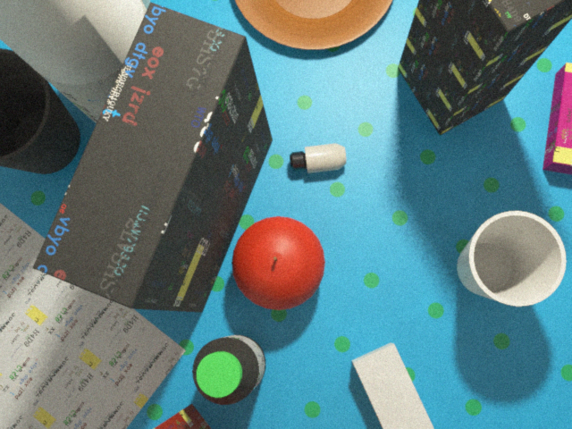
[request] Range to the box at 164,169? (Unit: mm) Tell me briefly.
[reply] Around 375mm.
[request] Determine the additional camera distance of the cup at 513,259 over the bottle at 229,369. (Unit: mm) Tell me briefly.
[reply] Something like 101mm.
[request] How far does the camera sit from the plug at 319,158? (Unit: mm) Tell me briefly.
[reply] I'd estimate 582mm.
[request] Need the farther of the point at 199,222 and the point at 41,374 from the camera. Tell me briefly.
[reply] The point at 41,374, I'd say.
